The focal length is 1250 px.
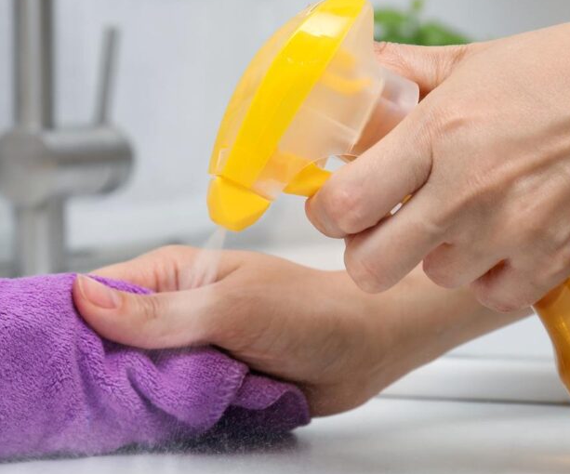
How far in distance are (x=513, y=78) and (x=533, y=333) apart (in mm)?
304

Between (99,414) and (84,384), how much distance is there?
0.01m

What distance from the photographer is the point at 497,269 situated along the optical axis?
14.3 inches

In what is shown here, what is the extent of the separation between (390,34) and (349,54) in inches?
24.7

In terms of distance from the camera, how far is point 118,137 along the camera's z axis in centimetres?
76

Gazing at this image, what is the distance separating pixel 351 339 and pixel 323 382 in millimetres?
18

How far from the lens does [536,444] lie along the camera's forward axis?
0.42 m

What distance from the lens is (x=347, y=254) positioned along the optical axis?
36cm

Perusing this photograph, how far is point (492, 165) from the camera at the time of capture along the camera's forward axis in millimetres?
338

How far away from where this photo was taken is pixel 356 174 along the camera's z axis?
0.34 m

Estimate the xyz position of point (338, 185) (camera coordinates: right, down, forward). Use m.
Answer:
(0.01, -0.01, 0.34)

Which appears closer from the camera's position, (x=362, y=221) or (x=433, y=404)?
(x=362, y=221)

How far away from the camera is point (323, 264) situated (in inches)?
25.5

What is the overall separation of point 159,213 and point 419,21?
0.88ft

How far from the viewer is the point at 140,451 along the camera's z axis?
0.41 m

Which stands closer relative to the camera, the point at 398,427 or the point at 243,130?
the point at 243,130

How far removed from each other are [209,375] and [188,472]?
0.12 feet

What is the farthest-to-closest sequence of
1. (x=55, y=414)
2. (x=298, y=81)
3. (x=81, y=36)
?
1. (x=81, y=36)
2. (x=55, y=414)
3. (x=298, y=81)

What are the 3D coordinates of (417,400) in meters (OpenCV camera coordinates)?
(0.05, 0.07, 0.51)

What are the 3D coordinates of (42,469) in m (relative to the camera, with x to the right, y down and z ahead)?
(-0.07, 0.07, 0.38)

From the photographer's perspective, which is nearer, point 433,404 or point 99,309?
point 99,309

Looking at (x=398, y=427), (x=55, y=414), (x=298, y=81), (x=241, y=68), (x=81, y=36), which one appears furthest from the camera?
(x=241, y=68)

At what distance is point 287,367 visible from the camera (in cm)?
43
